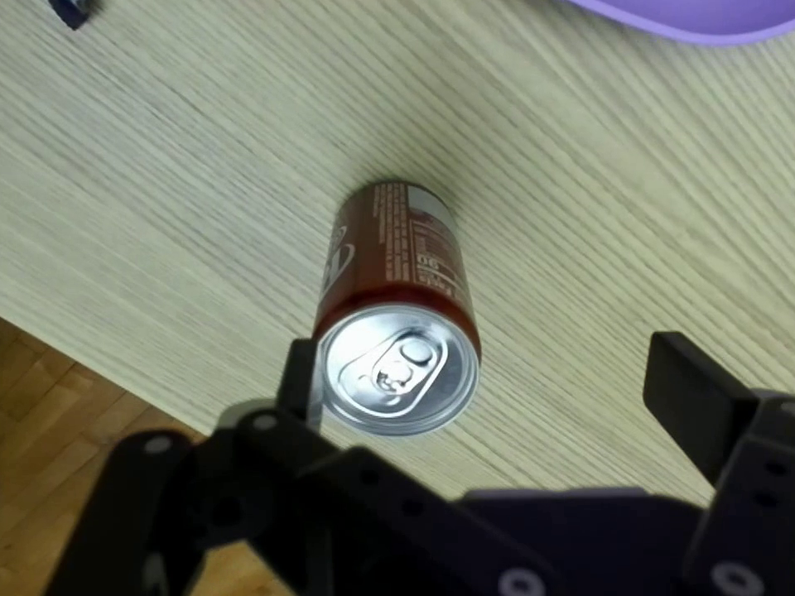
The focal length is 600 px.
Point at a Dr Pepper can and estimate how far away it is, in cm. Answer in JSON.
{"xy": [396, 332], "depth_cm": 18.6}
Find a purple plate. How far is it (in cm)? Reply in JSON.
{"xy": [698, 27], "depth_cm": 20.9}
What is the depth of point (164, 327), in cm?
31.5
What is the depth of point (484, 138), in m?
0.258
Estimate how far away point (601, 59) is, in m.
0.240
